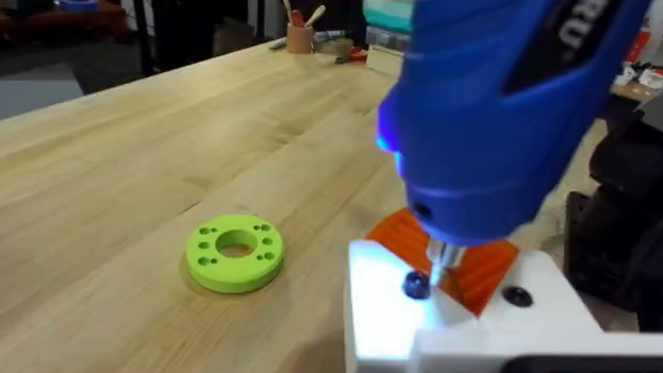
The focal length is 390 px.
further back: the screw at x=416, y=284 or the point at x=615, y=182: the point at x=615, y=182
further back: the point at x=320, y=53 or the point at x=194, y=256: the point at x=320, y=53
depth of the point at x=526, y=87: 0.069m
